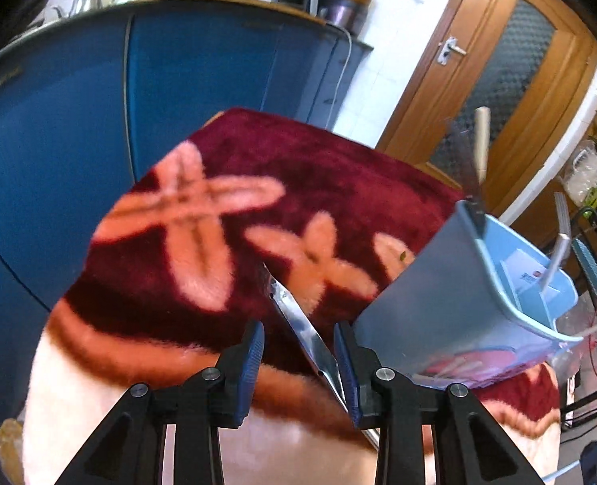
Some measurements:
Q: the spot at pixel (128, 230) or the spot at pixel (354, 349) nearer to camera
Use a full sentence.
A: Looking at the spot at pixel (128, 230) and the spot at pixel (354, 349), the camera sits closer to the spot at pixel (354, 349).
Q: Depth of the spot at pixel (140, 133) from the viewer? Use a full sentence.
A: The depth at the spot at pixel (140, 133) is 42.5 centimeters.
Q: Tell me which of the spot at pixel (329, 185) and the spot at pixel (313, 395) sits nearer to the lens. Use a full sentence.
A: Between the spot at pixel (329, 185) and the spot at pixel (313, 395), the one that comes first in depth is the spot at pixel (313, 395).
